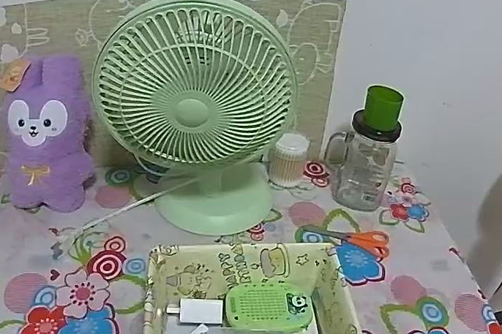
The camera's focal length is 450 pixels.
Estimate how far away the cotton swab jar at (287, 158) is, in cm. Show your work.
Real span ≈ 9.0 cm
Endpoints: (278, 186), (296, 133)
Apparent span = √((296 − 278)² + (186 − 133)²) = 56 px
Depth = focal length × real span / apparent span = 450 × 9.0 / 56 = 72.3 cm
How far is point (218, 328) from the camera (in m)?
0.448
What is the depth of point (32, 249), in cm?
59.7
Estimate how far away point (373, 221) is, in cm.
64.8
